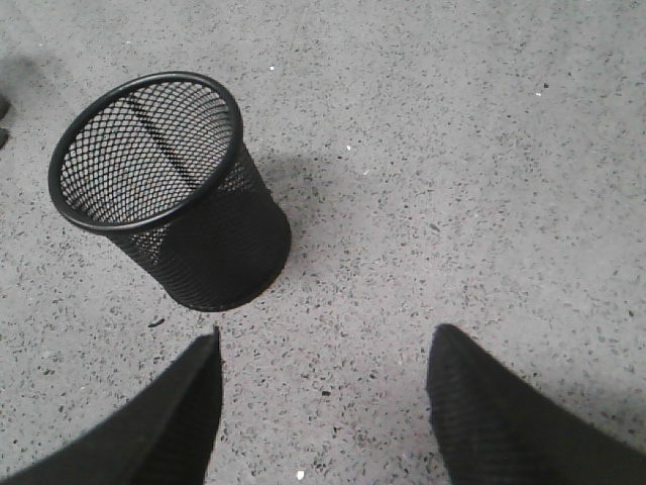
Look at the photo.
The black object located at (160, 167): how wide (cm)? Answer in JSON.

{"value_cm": 8.0}

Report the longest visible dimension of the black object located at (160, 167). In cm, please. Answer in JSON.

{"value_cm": 12.5}

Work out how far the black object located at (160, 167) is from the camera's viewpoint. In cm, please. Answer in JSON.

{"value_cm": 28.3}

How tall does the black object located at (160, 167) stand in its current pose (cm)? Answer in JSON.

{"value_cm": 9.5}

